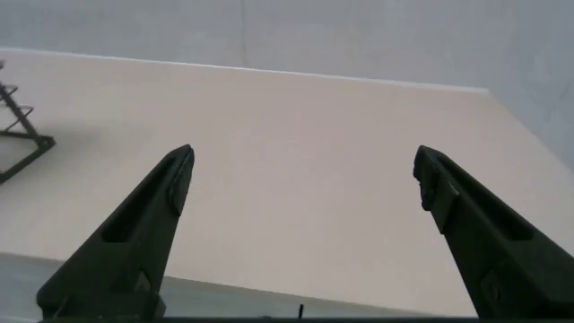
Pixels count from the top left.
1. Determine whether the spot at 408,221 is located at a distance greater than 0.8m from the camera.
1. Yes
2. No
2. No
